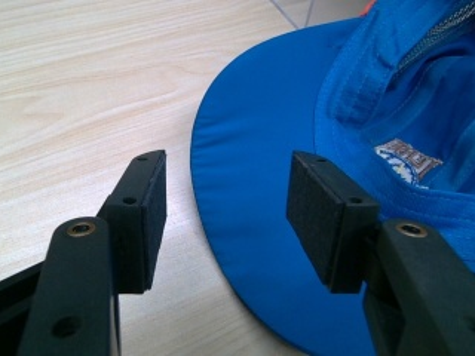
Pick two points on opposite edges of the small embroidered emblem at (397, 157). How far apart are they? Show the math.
Real span ≈ 2.8 cm
Opposite edges: (378, 147), (426, 172)
Span in pixels = √((426 − 378)² + (172 − 147)²) = 54 px
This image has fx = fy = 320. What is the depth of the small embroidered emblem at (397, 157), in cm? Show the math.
Distance from the camera = focal length × real span / span in pixels = 320 × 2.8 / 54 = 16.6 cm
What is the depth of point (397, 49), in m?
0.168
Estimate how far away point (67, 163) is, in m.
0.180
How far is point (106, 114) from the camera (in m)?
0.199
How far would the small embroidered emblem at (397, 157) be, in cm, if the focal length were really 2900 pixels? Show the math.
Distance from the camera = focal length × real span / span in pixels = 2900 × 2.8 / 54 = 150.4 cm
